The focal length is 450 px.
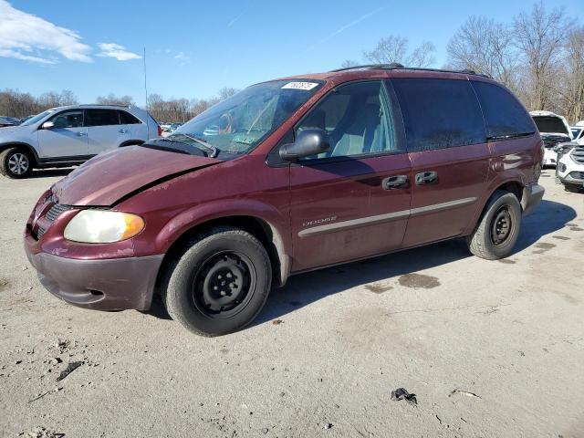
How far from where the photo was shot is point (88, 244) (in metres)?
2.75

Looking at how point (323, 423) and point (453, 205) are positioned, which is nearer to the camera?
point (323, 423)

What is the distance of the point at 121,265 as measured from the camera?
2.75 meters

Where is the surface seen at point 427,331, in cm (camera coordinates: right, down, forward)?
(99, 82, 330)

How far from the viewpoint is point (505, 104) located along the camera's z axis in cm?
484

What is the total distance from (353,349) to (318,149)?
1.37 meters

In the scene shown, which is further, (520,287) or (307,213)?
(520,287)

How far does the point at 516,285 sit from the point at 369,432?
265cm

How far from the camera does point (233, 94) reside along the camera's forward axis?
4426mm

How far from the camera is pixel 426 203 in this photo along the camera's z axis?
400 cm

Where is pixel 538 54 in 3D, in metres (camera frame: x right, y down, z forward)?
(22.52, -15.03, 41.34)

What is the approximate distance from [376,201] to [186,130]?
1.76 metres

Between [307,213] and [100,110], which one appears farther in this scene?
[100,110]

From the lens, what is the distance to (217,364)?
2.83 meters

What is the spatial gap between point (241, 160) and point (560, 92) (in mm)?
50188

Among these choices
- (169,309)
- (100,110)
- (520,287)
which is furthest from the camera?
(100,110)

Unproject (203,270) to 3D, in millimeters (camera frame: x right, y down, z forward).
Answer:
(-590, 345, 3035)

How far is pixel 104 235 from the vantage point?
8.99 feet

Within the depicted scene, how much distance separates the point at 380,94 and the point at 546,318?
7.34 feet

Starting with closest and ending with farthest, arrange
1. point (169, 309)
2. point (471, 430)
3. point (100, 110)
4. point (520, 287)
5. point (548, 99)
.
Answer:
point (471, 430)
point (169, 309)
point (520, 287)
point (100, 110)
point (548, 99)

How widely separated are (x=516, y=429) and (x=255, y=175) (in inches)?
83.1

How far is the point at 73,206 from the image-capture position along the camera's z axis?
2826 millimetres

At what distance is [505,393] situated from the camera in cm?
259
